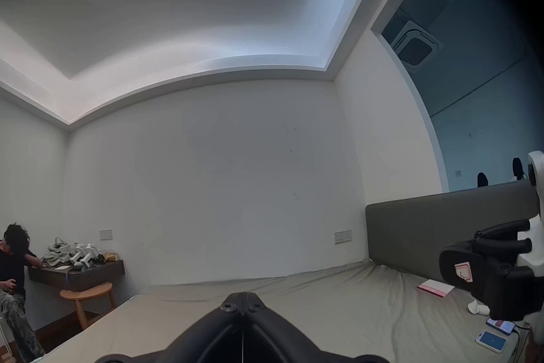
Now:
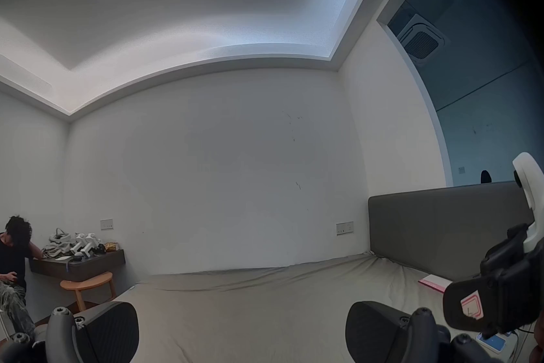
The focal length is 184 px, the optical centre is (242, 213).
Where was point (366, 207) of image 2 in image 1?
[363, 215]
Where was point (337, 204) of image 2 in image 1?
[335, 213]
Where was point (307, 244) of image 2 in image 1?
[305, 253]
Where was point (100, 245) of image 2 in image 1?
[100, 256]
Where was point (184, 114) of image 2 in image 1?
[183, 126]
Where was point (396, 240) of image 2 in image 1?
[394, 247]
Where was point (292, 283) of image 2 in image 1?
[291, 293]
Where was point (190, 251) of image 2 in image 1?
[189, 262]
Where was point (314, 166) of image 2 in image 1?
[311, 176]
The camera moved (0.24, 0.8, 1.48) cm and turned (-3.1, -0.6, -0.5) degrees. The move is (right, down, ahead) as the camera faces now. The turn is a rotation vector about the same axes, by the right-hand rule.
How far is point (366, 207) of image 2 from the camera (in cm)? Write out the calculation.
Match in image 1: (363, 215)
Lens distortion: too large to triangulate
Estimated depth ≈ 143.5 cm
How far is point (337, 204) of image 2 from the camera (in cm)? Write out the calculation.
Match in image 1: (335, 213)
Lens distortion: too large to triangulate
Estimated depth ≈ 144.8 cm
